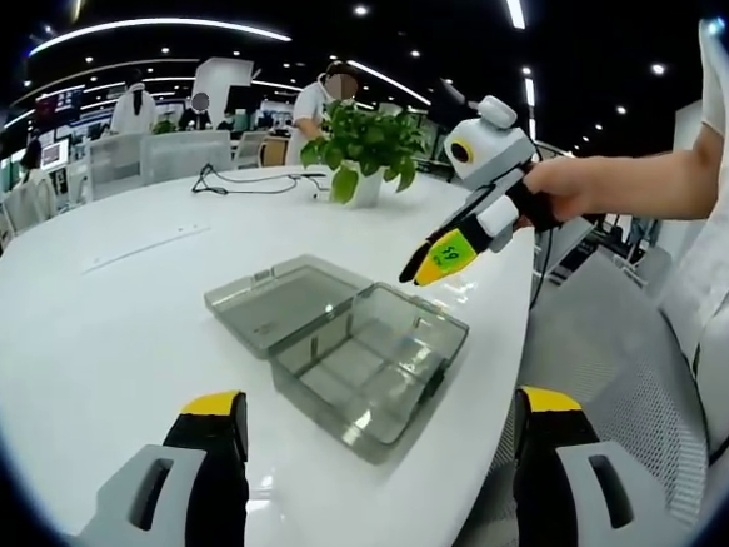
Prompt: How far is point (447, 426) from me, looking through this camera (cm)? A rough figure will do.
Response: 19 cm

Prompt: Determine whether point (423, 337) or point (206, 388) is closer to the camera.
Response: Point (206, 388)

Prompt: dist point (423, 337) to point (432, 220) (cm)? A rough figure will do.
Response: 53 cm

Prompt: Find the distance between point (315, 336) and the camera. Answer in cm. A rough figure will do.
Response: 23 cm

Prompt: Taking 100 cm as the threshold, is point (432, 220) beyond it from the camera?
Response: No

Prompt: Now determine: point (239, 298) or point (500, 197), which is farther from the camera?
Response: Point (239, 298)

